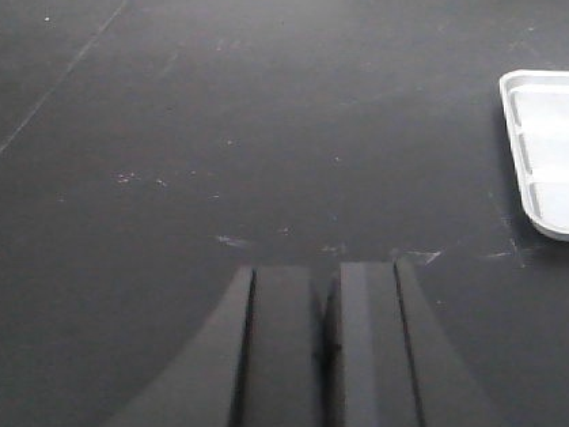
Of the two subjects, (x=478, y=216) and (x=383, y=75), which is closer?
(x=478, y=216)

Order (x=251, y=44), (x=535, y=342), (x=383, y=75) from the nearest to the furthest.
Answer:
(x=535, y=342) → (x=383, y=75) → (x=251, y=44)

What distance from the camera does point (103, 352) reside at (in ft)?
0.95

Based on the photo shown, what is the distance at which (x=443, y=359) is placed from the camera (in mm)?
90

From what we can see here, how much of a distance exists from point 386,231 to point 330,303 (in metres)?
0.23

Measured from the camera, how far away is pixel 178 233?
0.34 meters

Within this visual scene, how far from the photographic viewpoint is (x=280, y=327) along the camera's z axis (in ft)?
0.33

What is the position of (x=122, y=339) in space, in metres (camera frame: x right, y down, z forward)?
(-0.068, 0.052, 0.295)

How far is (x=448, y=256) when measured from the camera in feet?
1.03

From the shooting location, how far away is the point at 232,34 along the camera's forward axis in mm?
504

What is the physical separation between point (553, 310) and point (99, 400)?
0.619 feet

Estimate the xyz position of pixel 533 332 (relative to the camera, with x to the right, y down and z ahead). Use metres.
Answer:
(0.103, 0.049, 0.279)

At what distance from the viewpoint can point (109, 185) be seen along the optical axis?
373 mm

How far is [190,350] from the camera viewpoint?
0.09m

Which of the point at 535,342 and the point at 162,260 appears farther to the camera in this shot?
the point at 162,260

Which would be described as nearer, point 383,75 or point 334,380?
point 334,380

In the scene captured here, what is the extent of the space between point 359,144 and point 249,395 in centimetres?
30.9

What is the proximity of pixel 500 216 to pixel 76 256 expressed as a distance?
0.21 metres

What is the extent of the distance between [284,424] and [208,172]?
0.30 meters

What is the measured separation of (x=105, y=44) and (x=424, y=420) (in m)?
0.48

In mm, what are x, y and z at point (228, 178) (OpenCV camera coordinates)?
(-30, -19, 370)

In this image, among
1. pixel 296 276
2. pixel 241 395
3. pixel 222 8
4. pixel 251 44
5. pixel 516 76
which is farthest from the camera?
pixel 222 8

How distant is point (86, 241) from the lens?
0.34 metres
